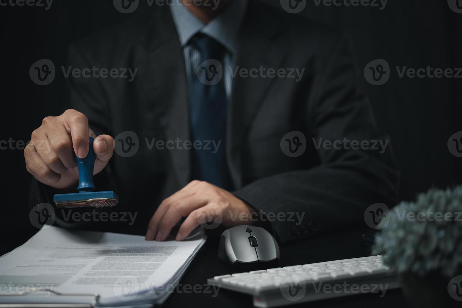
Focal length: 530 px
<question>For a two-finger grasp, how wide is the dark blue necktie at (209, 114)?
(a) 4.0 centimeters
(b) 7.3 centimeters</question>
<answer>(b)</answer>
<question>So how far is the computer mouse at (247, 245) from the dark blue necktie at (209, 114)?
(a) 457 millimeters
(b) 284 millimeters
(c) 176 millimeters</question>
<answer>(a)</answer>
